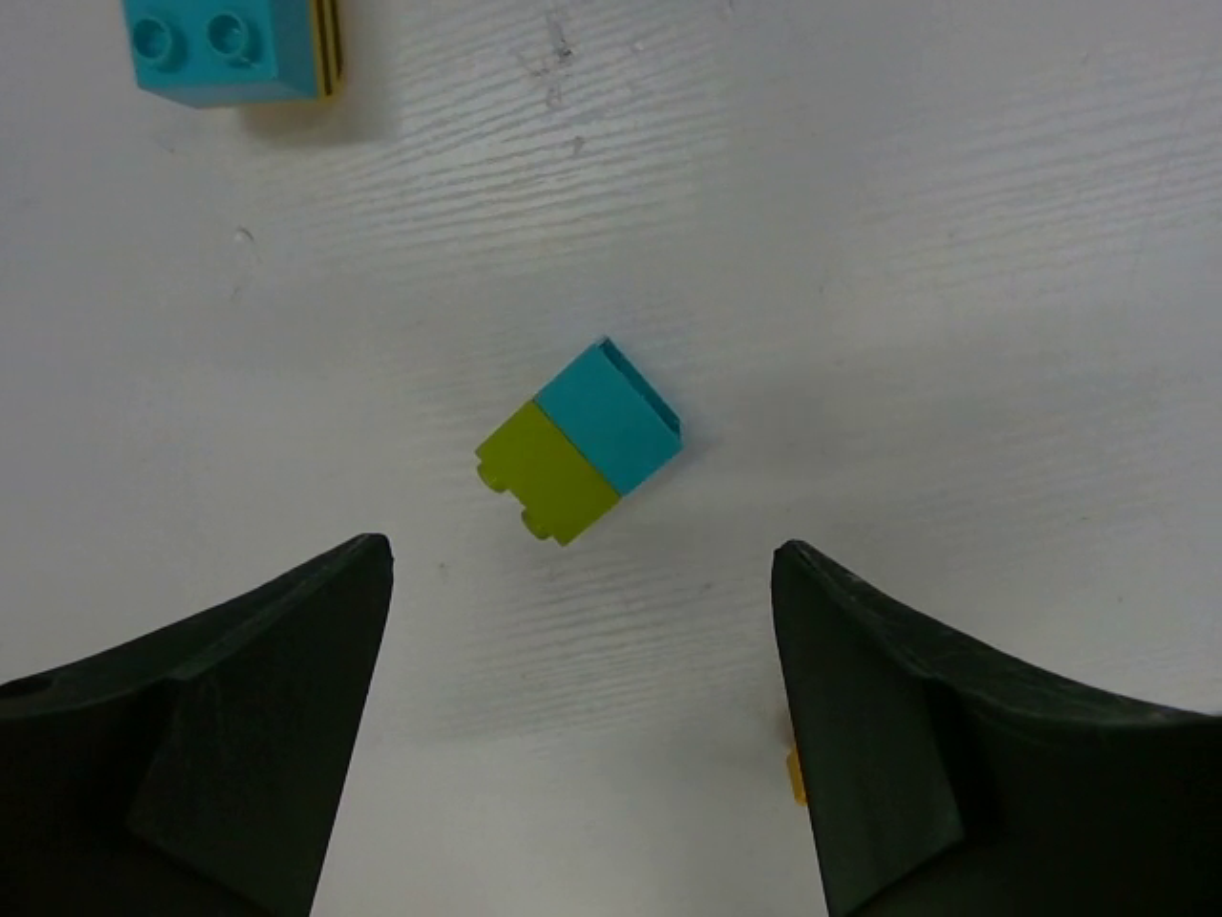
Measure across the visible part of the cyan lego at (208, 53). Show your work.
Real size ≈ 4.6 cm
Endpoints: (132, 53), (340, 53)
Apparent size = 340 - 132 = 208 px
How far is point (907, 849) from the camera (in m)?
0.083
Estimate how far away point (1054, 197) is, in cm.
18.0
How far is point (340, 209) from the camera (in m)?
0.193
